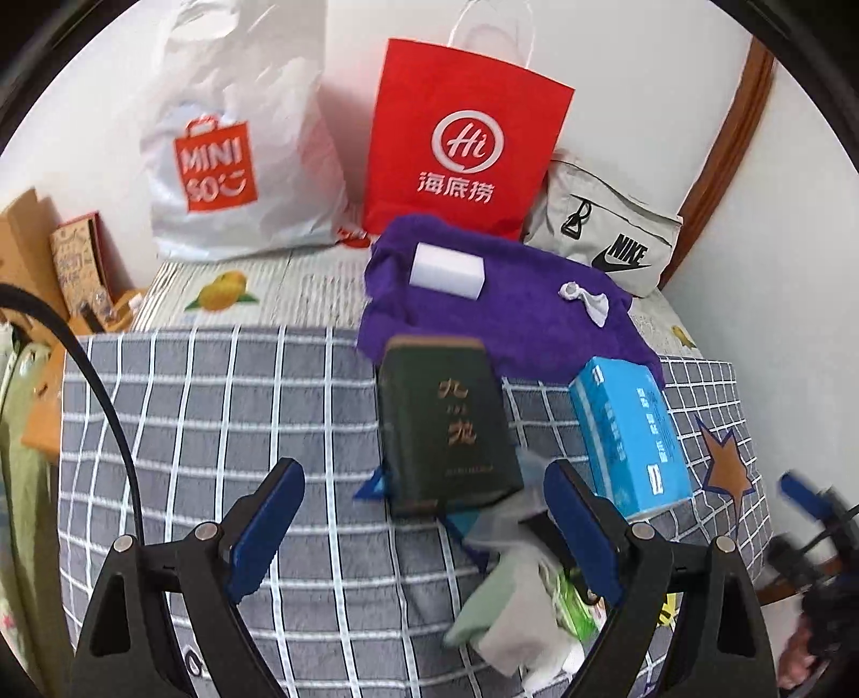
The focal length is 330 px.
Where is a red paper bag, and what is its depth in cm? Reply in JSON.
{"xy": [466, 129], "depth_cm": 30.9}
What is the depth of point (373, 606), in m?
0.177
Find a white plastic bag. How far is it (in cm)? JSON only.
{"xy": [237, 146], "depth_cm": 21.2}
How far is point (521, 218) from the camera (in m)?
0.416
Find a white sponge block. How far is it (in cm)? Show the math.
Pixel: (443, 270)
Opposite edges: (413, 263), (484, 279)
Span in the image = √((484 − 413)² + (279 − 263)²) = 73 px
True span ≈ 8.1 cm
Distance = focal length × true span / span in the image = 330 × 8.1 / 73 = 36.6 cm
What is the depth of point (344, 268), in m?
0.371
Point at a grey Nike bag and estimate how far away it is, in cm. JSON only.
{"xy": [580, 219], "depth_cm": 41.1}
